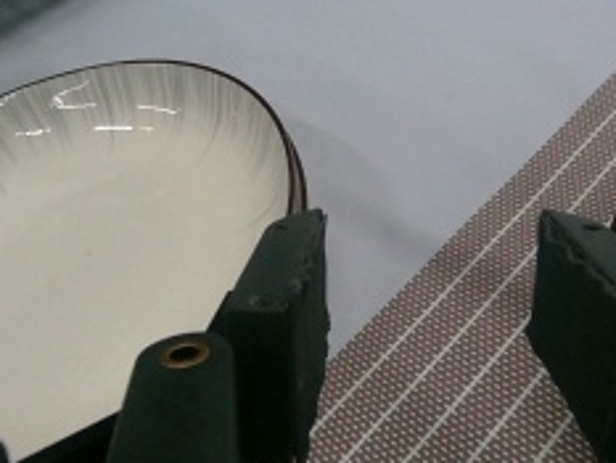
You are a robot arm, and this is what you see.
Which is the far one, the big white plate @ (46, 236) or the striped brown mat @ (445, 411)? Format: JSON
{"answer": "big white plate"}
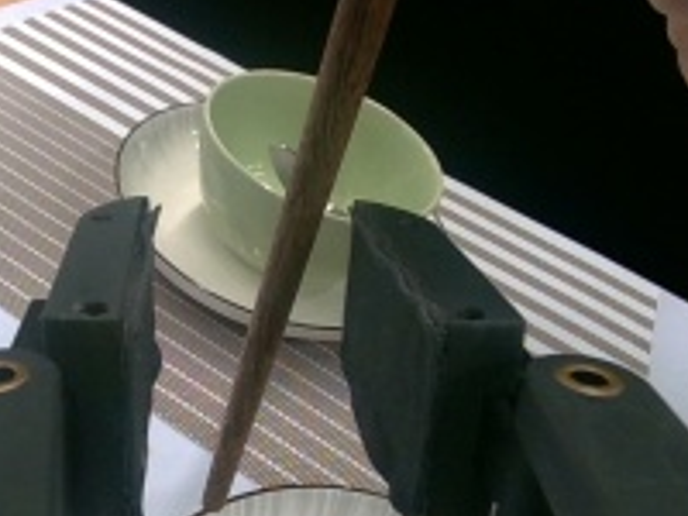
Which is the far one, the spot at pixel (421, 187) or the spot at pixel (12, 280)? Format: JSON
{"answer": "spot at pixel (421, 187)"}
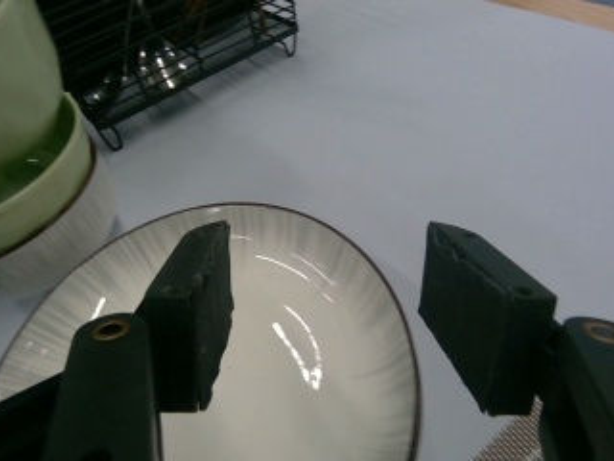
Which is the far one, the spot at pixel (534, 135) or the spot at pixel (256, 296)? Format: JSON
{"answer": "spot at pixel (534, 135)"}
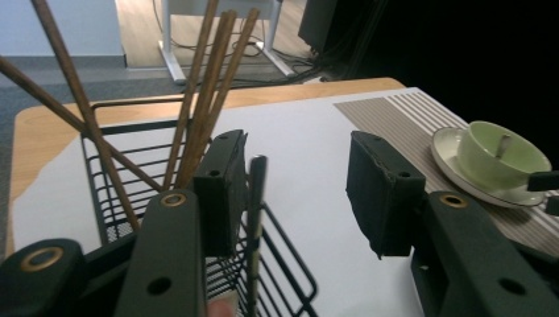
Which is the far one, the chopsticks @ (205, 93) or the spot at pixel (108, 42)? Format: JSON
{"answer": "spot at pixel (108, 42)"}
